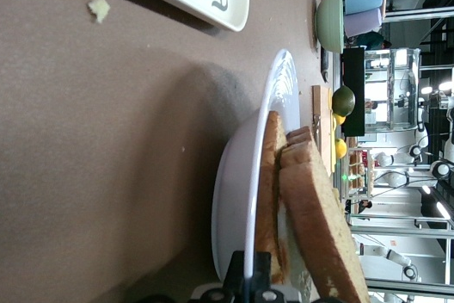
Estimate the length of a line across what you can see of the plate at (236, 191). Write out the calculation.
Physical span ~ 14.5 cm
Edge pixels: (218, 275), (288, 52)
Apparent span = sqrt((288 - 218)**2 + (275 - 52)**2) = 234 px
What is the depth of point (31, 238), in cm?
9.3
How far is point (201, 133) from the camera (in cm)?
19.8
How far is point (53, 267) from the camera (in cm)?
10.0
